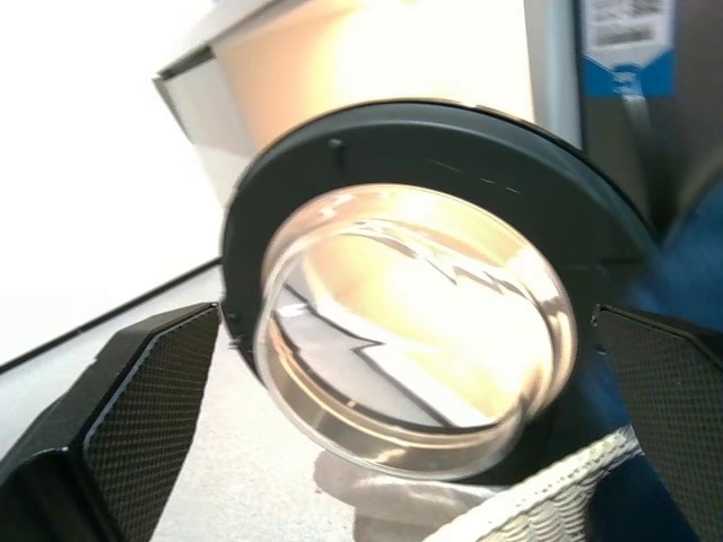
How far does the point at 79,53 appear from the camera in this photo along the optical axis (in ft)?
4.644

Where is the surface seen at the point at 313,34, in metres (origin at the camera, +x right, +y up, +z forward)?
(-0.059, 0.308, 0.554)

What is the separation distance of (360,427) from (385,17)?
40.9 centimetres

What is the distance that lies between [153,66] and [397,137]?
154.7cm

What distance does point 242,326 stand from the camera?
19.80 inches

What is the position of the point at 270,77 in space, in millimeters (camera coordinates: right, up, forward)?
(-149, 334, 730)

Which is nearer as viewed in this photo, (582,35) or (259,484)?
(582,35)

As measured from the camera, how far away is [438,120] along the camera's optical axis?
1.038 ft

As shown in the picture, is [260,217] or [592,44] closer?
[592,44]

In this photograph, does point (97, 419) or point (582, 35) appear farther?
point (582, 35)

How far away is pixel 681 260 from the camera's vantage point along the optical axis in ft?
1.104

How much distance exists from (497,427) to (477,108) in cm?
25.5

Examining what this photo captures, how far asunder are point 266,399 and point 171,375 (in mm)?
1056

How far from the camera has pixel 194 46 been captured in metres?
0.908

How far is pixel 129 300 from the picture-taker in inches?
70.12

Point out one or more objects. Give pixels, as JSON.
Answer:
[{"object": "clear glass bowl", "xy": [418, 329]}]

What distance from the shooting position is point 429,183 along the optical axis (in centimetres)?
33.5

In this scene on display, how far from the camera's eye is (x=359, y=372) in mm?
420
